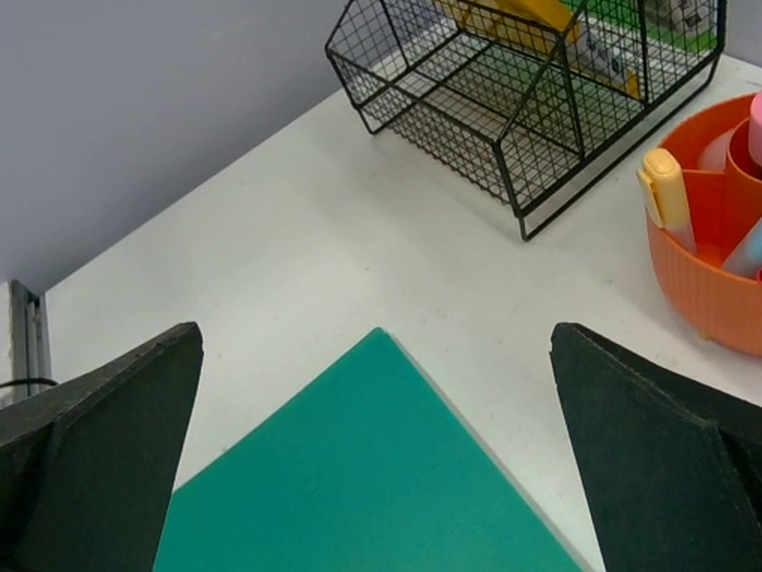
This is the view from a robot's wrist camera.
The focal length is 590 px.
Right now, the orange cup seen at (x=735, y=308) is 25.4 centimeters from the gripper tips.
